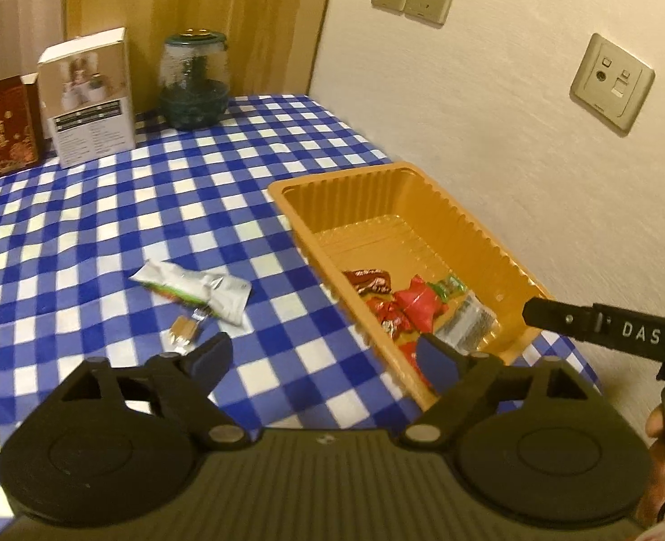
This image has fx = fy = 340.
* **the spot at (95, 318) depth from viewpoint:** 255mm
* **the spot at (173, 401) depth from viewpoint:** 70mm
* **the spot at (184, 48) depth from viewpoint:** 382mm
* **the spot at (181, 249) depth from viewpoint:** 332mm
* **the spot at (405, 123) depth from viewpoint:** 499mm
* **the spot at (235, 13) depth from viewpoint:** 461mm
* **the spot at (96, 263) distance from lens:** 293mm
